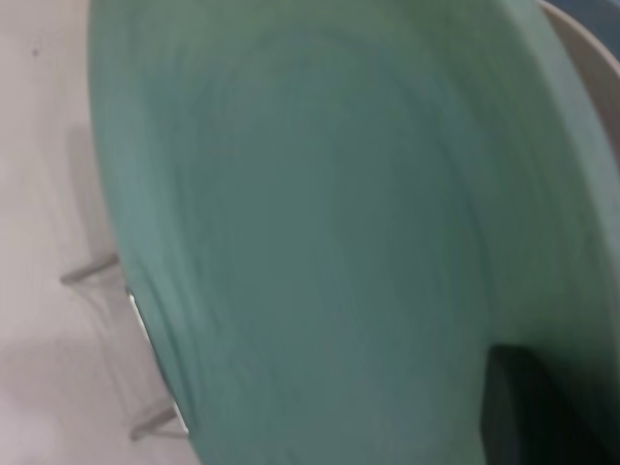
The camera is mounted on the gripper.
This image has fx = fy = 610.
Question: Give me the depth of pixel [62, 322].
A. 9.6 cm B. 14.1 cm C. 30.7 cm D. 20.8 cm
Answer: C.

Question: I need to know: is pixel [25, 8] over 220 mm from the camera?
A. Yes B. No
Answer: A.

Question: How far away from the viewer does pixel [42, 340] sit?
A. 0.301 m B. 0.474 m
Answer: A.

